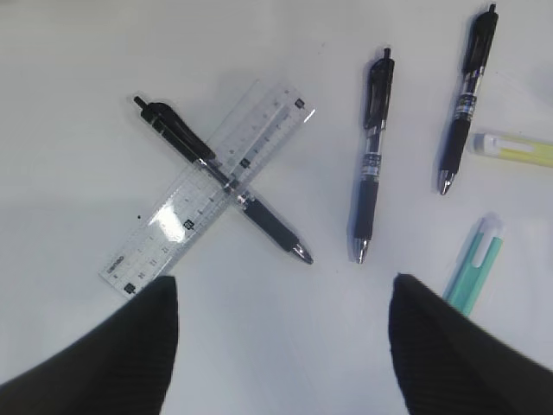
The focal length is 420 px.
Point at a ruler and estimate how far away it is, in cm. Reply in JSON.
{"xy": [270, 112], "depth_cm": 26.9}
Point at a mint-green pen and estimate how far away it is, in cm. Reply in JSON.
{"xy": [461, 296], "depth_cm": 28.3}
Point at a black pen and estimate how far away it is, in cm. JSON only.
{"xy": [485, 25], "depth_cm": 30.7}
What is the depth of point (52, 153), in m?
0.250
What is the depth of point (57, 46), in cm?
25.6
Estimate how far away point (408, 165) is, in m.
0.293
